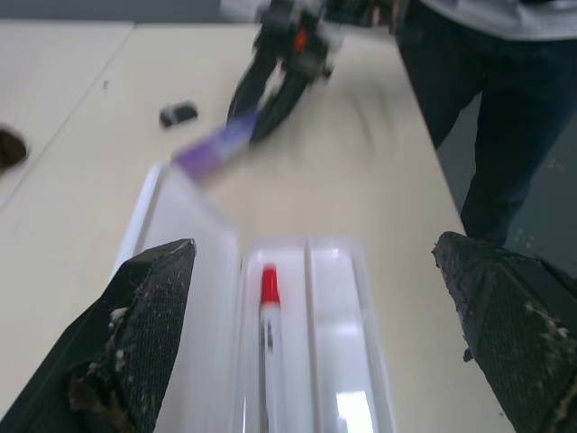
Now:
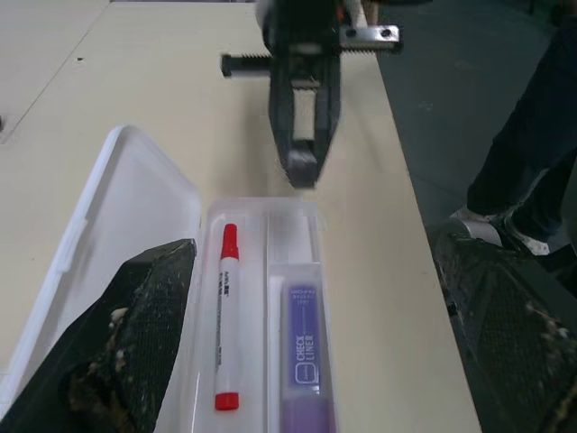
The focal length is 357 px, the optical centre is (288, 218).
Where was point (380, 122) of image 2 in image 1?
[420, 150]
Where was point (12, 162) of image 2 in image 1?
[36, 193]
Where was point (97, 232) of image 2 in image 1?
hidden
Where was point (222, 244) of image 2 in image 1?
[261, 286]
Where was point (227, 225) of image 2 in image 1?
[266, 266]
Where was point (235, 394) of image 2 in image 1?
out of view
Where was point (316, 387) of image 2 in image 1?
out of view
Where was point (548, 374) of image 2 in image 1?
on the gripper
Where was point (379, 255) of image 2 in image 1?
[433, 300]
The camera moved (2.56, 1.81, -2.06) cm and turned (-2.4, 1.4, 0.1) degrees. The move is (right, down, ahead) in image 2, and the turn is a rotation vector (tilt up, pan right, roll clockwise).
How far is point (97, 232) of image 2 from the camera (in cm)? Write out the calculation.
Same point in image 1: hidden, so can't triangulate
Estimated depth ≈ 17.7 cm
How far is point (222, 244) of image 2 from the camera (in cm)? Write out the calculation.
Same point in image 1: (261, 286)
Lens distortion: small
Corrected for the turn = (261, 286) rotated by (2.4, -1.4, -0.1) degrees = (253, 271)
Shift in x = 253 - 222 = 31 px
Pixels from centre = 253 - 288 = -35 px
Depth = (focal length × move right - pixels from centre × move ahead) / shift = (357 × 2.56 - (-35) × (-2.06)) / 31 = (913.92 - 72.1) / 31 = 841.82 / 31 = 27.2 cm
